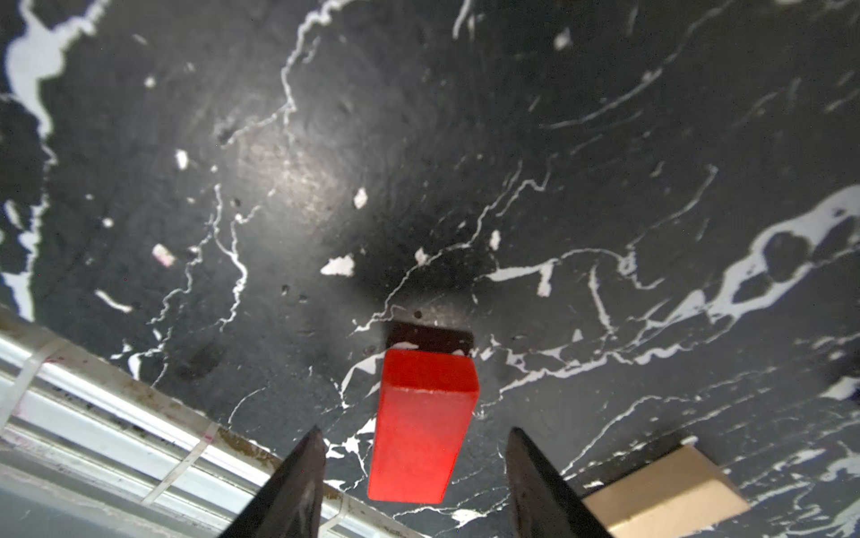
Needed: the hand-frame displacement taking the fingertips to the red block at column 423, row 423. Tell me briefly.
0.1cm right, 0.6cm up and 0.3cm forward in the hand's frame.
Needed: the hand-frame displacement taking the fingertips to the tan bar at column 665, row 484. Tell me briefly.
10.0cm right, 3.8cm down and 1.2cm forward in the hand's frame.
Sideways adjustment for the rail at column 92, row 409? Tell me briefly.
Maybe 12.7cm left.
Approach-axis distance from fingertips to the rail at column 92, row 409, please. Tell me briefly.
1.9cm along the approach axis.
